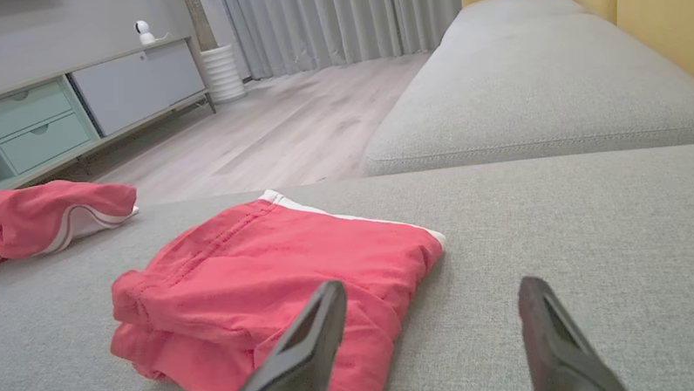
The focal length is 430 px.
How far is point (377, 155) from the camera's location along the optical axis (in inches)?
26.70

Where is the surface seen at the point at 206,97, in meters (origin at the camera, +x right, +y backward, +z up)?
(-0.943, -3.279, 0.657)

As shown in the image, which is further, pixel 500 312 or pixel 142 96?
pixel 142 96

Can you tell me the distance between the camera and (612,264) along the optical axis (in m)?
0.237

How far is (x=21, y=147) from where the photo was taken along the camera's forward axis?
2.090 metres

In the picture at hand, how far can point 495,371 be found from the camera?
19.7 centimetres

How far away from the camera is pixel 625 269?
23.1 centimetres

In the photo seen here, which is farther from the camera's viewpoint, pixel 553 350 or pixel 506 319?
pixel 506 319

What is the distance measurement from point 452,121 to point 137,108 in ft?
7.879

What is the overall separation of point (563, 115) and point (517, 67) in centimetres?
26.2

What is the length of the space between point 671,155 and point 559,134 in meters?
0.209

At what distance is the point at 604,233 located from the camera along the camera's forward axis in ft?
0.873

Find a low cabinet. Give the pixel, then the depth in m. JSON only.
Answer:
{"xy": [34, 126], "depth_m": 2.152}

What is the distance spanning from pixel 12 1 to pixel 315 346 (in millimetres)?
3110

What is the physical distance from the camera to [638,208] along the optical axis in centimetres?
28.3

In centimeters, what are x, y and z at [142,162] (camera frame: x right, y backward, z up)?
(-105.0, -249.7, 15.7)

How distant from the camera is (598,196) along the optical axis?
12.25 inches

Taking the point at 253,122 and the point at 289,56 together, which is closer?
the point at 253,122
